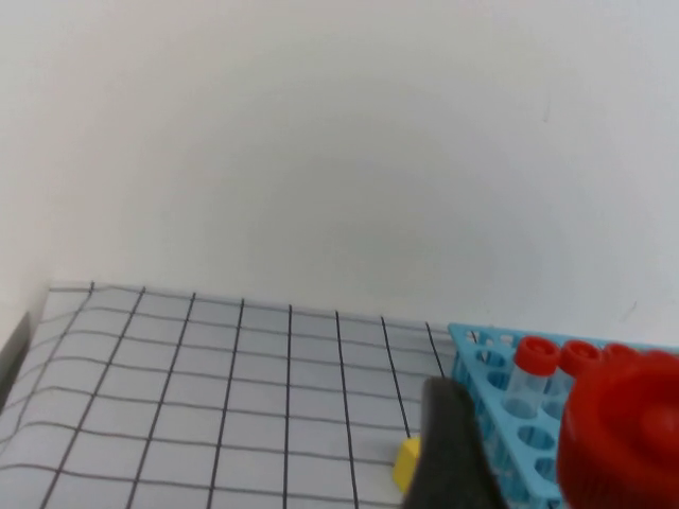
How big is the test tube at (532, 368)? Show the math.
Real span ≈ 6.4 cm
Edge pixels: (515, 414), (544, 338)
Span in the image = √((544 - 515)² + (414 - 338)²) = 81 px
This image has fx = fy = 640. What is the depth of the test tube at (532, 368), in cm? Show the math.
Distance from the camera = focal length · real span / span in the image = 640 · 6.4 / 81 = 50.6 cm
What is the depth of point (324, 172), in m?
0.63
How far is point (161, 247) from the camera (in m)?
0.67
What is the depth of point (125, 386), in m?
0.53
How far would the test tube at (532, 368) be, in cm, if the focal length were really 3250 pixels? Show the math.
Distance from the camera = focal length · real span / span in the image = 3250 · 6.4 / 81 = 256.8 cm
